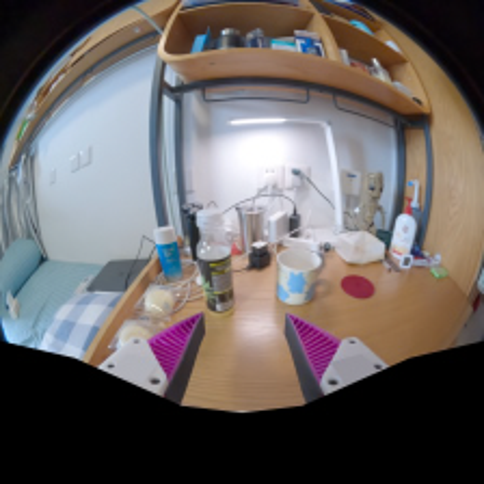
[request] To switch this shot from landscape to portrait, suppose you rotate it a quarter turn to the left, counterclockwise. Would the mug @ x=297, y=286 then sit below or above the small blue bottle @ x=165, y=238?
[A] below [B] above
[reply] [B]
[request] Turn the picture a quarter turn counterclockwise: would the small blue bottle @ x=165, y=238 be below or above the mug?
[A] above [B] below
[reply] [B]
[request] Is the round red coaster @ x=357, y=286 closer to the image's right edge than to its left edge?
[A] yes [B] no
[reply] [A]
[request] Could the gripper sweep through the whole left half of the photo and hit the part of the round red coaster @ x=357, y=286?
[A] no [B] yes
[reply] [A]
